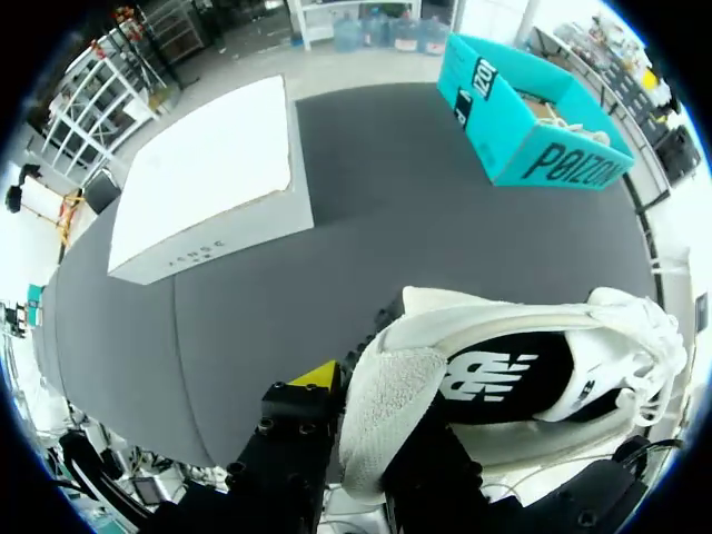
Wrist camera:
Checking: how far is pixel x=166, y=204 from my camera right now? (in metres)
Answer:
0.244 metres.
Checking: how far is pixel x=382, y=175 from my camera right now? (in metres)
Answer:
0.336 metres.
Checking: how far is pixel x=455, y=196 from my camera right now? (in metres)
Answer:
0.323 metres.
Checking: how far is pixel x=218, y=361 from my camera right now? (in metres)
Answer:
0.292 metres.
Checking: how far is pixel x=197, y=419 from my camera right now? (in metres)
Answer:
0.272 metres.
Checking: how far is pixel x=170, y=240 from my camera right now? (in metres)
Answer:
0.243 metres.
